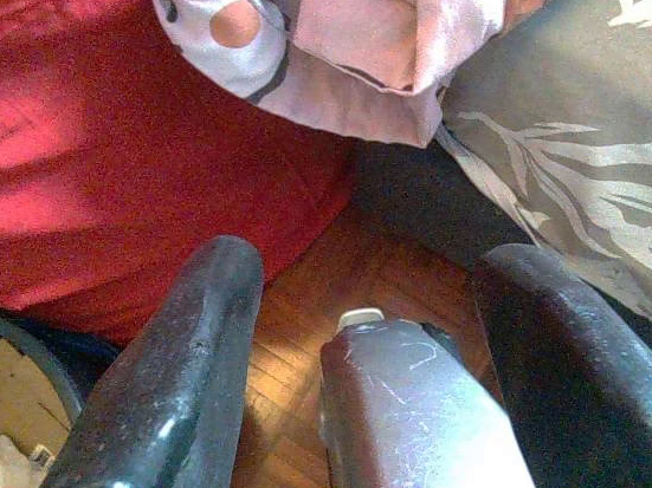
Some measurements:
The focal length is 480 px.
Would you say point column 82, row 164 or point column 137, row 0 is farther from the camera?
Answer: point column 82, row 164
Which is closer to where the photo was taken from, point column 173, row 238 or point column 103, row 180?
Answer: point column 103, row 180
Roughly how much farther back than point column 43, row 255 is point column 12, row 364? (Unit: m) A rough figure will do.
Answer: 0.09
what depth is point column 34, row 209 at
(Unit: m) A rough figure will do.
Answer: 0.31
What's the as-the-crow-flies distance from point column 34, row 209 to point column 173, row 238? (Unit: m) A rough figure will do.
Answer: 0.13
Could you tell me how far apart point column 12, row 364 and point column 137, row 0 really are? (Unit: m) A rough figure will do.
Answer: 0.34
